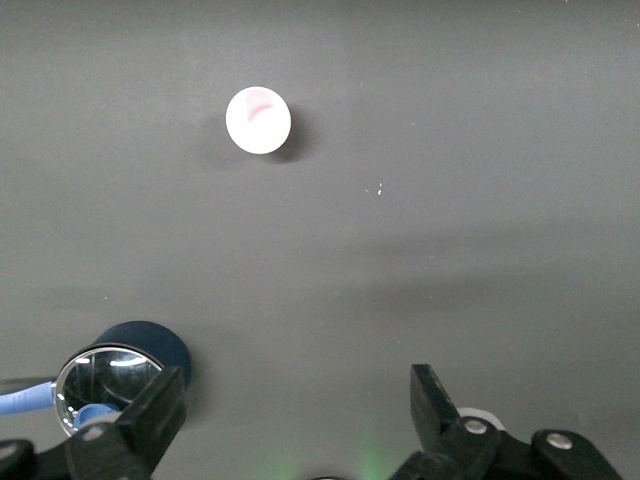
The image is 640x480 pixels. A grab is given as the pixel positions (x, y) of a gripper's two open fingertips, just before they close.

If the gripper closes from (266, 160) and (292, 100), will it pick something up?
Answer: Yes

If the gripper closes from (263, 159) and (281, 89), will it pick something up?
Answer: Yes

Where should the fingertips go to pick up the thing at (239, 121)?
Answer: [[250, 155], [275, 87]]

